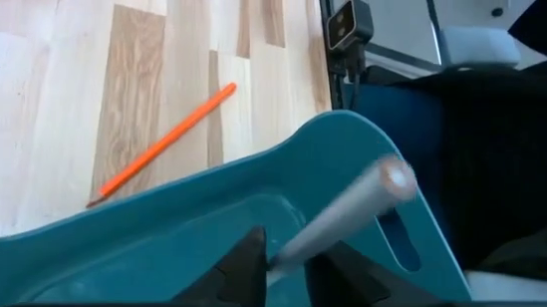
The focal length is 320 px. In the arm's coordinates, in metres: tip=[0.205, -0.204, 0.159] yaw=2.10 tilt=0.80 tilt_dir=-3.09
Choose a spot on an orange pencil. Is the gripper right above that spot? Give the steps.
Orange pencil: at (112, 185)
Spot straight below the gripper: (175, 273)
Gap right in the picture ≈ -0.056 m
Gap up in the picture ≈ 0.064 m
Picture right, in the arm's axes = (cos(yaw), sin(yaw)) = (cos(2.10), sin(2.10)) = (-0.505, 0.863)
Picture up, in the arm's axes = (-sin(yaw), cos(yaw)) = (-0.863, -0.505)
Move = gap right × picture right + gap up × picture up = -0.056 × (-0.505, 0.863) + 0.064 × (-0.863, -0.505) = (-0.027, -0.081) m
Goal = tip + move = (0.205, -0.204) + (-0.027, -0.081) = (0.178, -0.285) m
Length of the move = √((-0.027)² + (-0.081)²) = 0.085 m
Lined up (within 0.02 m)? 0.085 ≥ 0.02, so no
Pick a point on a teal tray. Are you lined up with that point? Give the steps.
Teal tray: at (129, 250)
Spot straight below the gripper: (175, 273)
Gap right in the picture ≈ -0.038 m
Gap up in the picture ≈ 0.015 m
Picture right, in the arm's axes = (cos(yaw), sin(yaw)) = (cos(2.10), sin(2.10)) = (-0.505, 0.863)
Picture up, in the arm's axes = (-sin(yaw), cos(yaw)) = (-0.863, -0.505)
Move = gap right × picture right + gap up × picture up = -0.038 × (-0.505, 0.863) + 0.015 × (-0.863, -0.505) = (0.006, -0.040) m
Goal = tip + move = (0.205, -0.204) + (0.006, -0.040) = (0.211, -0.244) m
Length of the move = √(0.006² + (-0.040)²) = 0.040 m
Lined up (within 0.02 m)? 0.040 ≥ 0.02, so no
